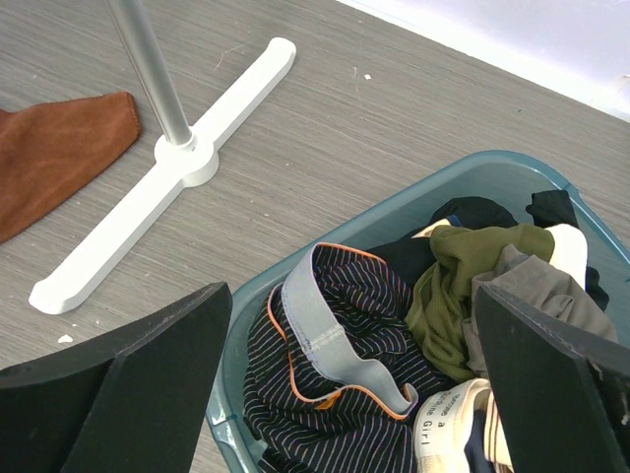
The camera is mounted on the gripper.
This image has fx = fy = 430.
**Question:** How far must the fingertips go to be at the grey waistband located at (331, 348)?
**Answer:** Roughly 14.0 cm.

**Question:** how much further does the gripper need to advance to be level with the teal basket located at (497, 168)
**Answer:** Roughly 22.8 cm.

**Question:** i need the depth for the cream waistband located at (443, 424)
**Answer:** Roughly 27.4 cm.

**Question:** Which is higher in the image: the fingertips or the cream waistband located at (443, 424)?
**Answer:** The fingertips.

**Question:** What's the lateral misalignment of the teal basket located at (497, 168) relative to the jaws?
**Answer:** Right 13.5 cm.

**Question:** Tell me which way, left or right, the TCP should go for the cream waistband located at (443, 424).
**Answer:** Right.

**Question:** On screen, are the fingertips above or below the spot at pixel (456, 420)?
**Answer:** Above.

